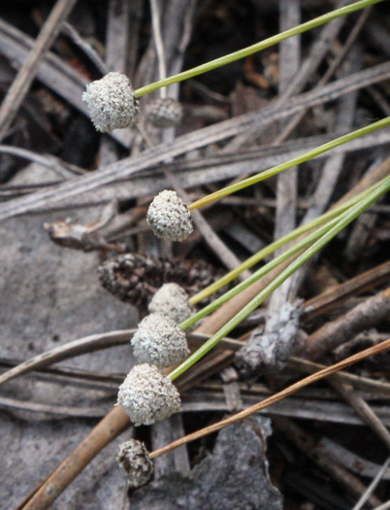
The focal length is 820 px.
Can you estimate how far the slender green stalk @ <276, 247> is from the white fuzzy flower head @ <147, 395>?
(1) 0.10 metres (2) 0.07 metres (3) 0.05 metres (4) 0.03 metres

(4) 0.03 metres

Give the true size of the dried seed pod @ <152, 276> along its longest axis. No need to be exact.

0.02 metres

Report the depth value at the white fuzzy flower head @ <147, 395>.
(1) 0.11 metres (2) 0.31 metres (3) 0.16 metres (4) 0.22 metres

(1) 0.11 metres

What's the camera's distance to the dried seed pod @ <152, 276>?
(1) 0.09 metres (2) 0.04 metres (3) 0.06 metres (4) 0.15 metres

(4) 0.15 metres

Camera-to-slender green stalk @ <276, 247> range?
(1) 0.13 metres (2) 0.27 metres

(1) 0.13 metres

